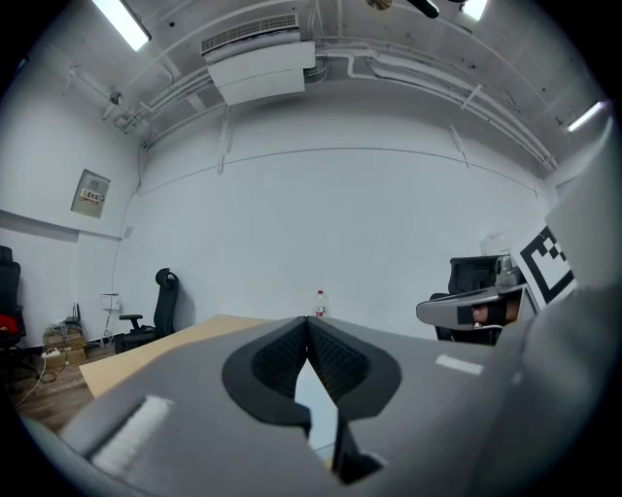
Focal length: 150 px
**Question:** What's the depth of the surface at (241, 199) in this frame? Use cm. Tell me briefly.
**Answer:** The camera is separated from the surface at (241, 199) by 115.8 cm.

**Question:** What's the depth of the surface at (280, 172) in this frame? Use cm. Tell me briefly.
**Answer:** The camera is separated from the surface at (280, 172) by 116.7 cm.

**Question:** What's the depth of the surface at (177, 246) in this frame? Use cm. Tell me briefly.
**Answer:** The camera is separated from the surface at (177, 246) by 115.7 cm.

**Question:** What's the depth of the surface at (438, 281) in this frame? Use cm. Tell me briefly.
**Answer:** The camera is separated from the surface at (438, 281) by 93.6 cm.

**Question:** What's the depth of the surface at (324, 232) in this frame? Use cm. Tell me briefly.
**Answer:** The camera is separated from the surface at (324, 232) by 106.2 cm.

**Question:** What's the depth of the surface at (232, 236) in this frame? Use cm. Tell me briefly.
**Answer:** The camera is separated from the surface at (232, 236) by 111.7 cm.

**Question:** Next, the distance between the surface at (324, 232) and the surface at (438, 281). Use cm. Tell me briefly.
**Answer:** Measured in 3D, the distance from the surface at (324, 232) to the surface at (438, 281) is 101.6 cm.

